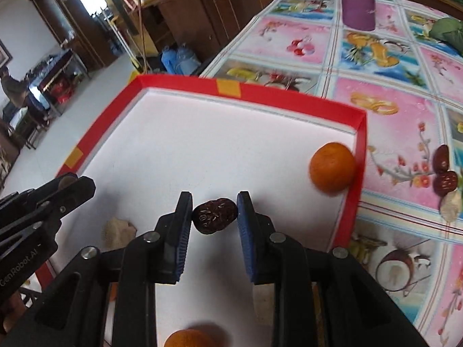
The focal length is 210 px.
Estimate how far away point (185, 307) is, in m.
0.109
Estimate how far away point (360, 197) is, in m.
0.094
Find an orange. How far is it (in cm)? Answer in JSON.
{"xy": [332, 167], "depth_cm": 11.1}
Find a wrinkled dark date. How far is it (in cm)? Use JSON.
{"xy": [214, 216], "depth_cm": 11.5}
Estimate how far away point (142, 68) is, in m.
2.087
